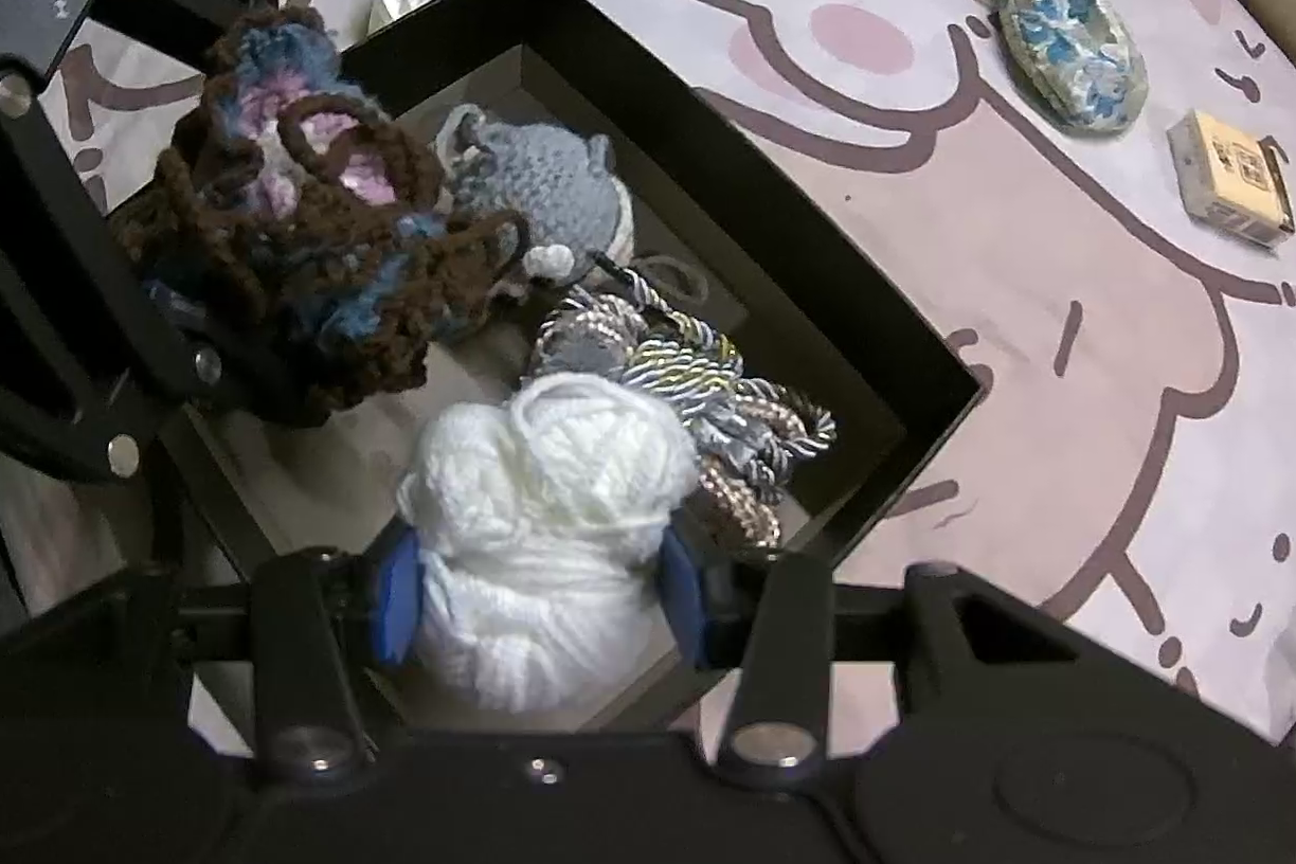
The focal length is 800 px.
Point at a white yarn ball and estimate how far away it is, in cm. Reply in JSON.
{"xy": [541, 522], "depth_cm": 12.9}
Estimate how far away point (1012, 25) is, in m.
0.31
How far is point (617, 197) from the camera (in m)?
0.23
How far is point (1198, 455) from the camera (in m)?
0.25
